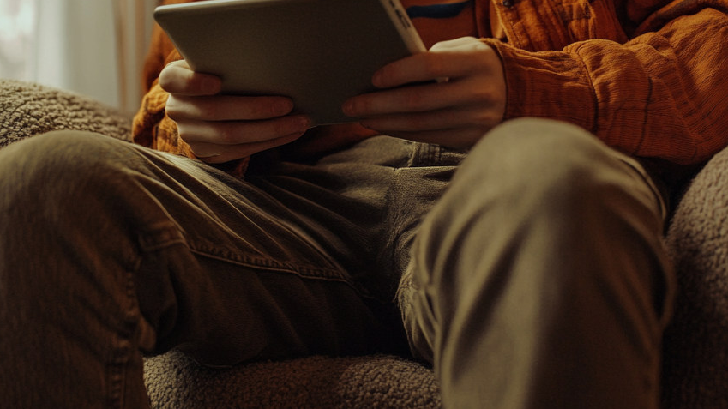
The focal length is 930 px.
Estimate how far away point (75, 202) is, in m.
0.677
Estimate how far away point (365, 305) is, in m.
0.886
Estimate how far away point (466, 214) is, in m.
0.601
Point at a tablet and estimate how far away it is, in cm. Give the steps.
Position in the image: (297, 43)
Opposite edges: (174, 43), (424, 45)
Size in pixels = sqrt((424 - 174)**2 + (45 - 43)**2) = 250 px
Actual size ~ 20.5 cm
Distance from the camera = focal length * actual size / size in pixels = 930 * 20.5 / 250 = 76.3 cm
